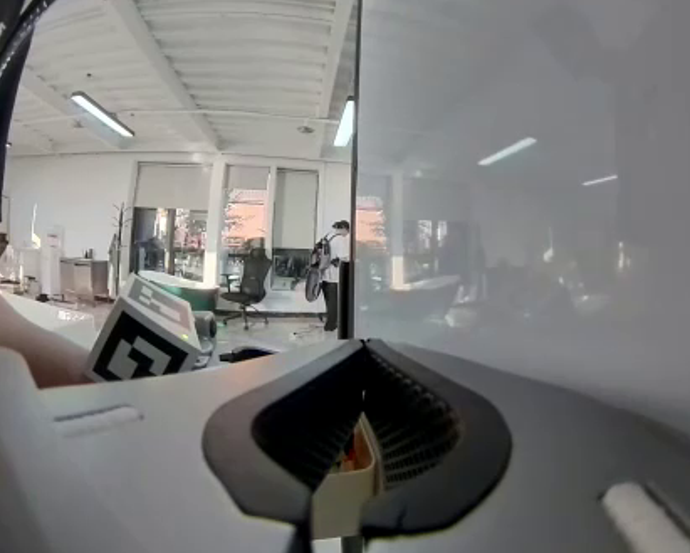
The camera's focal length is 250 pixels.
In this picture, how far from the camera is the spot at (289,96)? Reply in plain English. The spot at (289,96) appears at a camera distance of 2.327 metres.
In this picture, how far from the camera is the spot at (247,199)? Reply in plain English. The spot at (247,199) appears at a camera distance of 3.322 metres.
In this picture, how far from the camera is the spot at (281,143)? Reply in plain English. The spot at (281,143) appears at a camera distance of 3.203 metres.
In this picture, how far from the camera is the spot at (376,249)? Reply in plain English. The spot at (376,249) appears at a camera distance of 0.234 metres.
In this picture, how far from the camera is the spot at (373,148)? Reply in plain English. The spot at (373,148) appears at a camera distance of 0.231 metres.
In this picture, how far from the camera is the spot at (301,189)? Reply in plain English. The spot at (301,189) appears at a camera distance of 3.420 metres.
